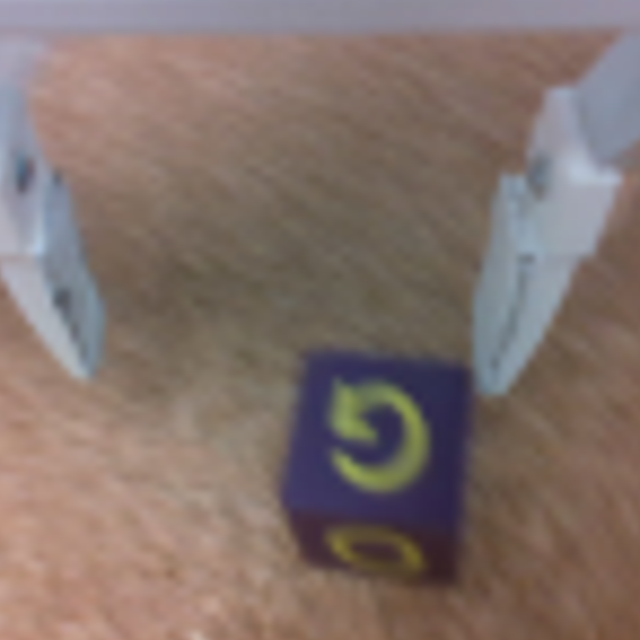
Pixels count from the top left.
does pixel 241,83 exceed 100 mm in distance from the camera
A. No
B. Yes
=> B
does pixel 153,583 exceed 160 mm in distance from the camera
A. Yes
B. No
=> A
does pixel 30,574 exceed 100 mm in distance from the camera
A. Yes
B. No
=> A
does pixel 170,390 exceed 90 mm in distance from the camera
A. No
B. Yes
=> B
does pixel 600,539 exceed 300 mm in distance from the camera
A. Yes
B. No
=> B
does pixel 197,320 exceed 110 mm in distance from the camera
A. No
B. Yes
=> B
